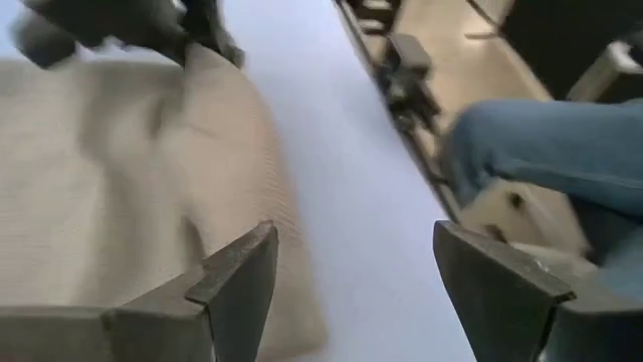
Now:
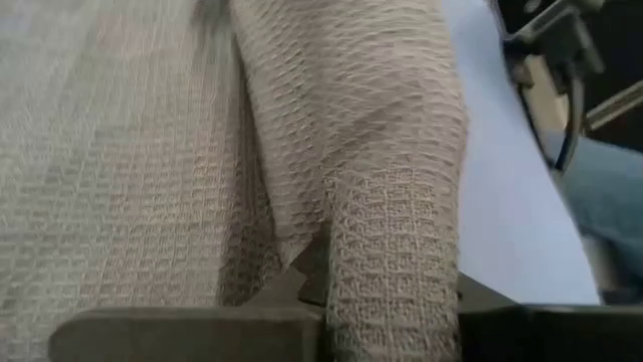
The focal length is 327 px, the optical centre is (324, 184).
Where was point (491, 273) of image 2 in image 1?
[383, 275]
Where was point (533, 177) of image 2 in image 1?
[416, 198]
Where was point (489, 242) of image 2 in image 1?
[380, 254]
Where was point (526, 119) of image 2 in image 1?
[408, 156]
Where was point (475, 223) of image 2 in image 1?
[368, 244]
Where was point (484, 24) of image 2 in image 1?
[368, 96]
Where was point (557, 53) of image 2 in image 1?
[413, 107]
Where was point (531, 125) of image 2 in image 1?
[414, 159]
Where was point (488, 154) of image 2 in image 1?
[376, 192]
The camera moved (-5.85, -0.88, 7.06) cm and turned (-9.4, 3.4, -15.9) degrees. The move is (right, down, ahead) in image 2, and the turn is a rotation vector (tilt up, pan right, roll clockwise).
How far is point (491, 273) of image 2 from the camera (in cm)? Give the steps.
Same point in image 1: (383, 275)
Lens distortion: small
Corrected for the turn = (383, 275) rotated by (9.4, -3.4, 15.9) degrees = (343, 229)
Shift in x = 343 - 491 = -148 px
Pixels from centre = 343 - 324 = 19 px
Depth = (focal length × move right - pixels from centre × move ahead) / shift = (327 × (-5.85) - 19 × 7.06) / (-148) = (-1912.95 - 134.14) / (-148) = -2047.09 / (-148) = 13.8 cm
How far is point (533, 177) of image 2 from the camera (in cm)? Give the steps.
Same point in image 1: (416, 198)
Lens distortion: small
Corrected for the turn = (416, 198) rotated by (9.4, -3.4, 15.9) degrees = (396, 167)
Shift in x = 396 - 533 = -137 px
Pixels from centre = 396 - 324 = 72 px
Depth = (focal length × move right - pixels from centre × move ahead) / shift = (327 × (-5.85) - 72 × 7.06) / (-137) = (-1912.95 - 508.32) / (-137) = -2421.27 / (-137) = 17.7 cm
